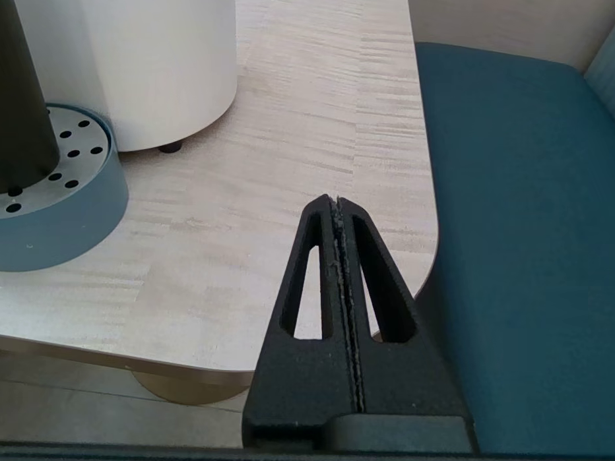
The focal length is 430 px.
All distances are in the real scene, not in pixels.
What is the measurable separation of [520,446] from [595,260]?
382mm

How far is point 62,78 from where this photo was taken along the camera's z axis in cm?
28.8

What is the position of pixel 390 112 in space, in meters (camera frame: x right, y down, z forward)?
(0.084, -0.122, 0.439)

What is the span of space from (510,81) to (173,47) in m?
1.07

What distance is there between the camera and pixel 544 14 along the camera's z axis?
1.24m

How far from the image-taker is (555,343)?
24.17 inches

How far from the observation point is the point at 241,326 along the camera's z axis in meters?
0.26

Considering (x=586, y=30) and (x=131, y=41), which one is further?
(x=586, y=30)

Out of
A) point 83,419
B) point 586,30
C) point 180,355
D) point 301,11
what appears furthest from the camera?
point 586,30

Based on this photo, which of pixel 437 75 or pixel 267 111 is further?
pixel 437 75

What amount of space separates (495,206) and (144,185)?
662 millimetres

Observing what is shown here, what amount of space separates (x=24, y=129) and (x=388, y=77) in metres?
0.37

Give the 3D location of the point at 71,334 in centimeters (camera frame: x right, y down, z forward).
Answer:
(-14.0, 6.1, 24.7)

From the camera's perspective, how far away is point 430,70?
113.3cm

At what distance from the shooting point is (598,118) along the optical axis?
103.2cm

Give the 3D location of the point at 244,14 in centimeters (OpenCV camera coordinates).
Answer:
(-8.5, -28.9, 56.2)

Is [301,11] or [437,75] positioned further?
[437,75]

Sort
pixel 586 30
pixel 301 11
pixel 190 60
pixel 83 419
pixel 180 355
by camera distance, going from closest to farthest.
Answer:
pixel 180 355
pixel 190 60
pixel 301 11
pixel 83 419
pixel 586 30

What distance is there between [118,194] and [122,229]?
0.03 meters

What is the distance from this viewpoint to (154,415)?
3.209 ft

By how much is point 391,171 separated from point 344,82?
0.15 m

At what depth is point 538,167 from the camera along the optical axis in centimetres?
88.9

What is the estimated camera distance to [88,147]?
28.2cm
